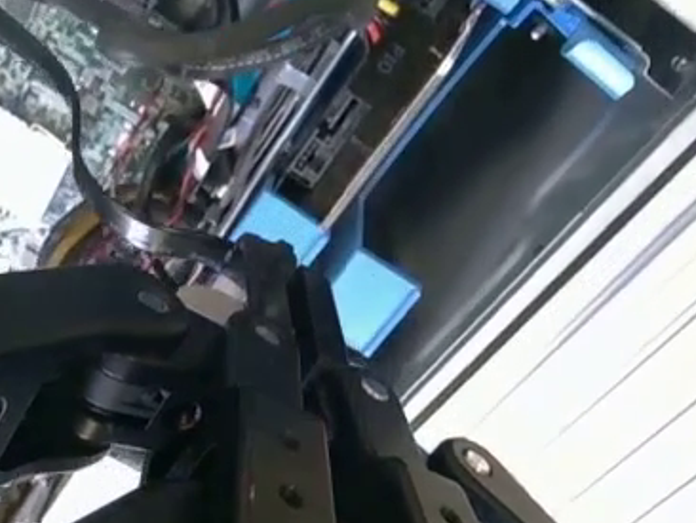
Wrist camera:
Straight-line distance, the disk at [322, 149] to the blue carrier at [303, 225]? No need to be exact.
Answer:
20 millimetres.
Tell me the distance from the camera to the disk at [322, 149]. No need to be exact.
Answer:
194 millimetres.
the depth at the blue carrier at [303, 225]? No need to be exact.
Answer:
196 millimetres.
